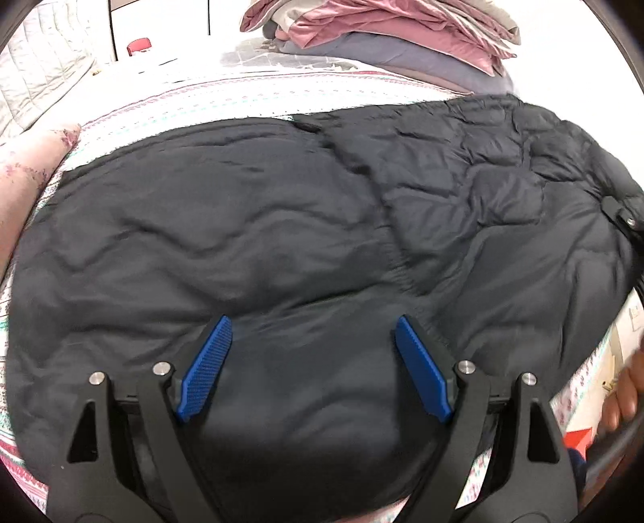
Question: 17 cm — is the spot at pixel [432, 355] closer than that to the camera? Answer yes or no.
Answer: Yes.

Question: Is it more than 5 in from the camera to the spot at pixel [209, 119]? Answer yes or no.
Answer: Yes.

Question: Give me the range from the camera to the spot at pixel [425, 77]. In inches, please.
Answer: Maybe 20.6 in.

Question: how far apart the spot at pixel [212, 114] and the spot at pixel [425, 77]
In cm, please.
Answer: Just about 60.2 cm.

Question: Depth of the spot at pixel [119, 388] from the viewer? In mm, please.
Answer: Maybe 57 mm.

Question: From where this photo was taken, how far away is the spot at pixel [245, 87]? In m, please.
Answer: That's 0.370 m.

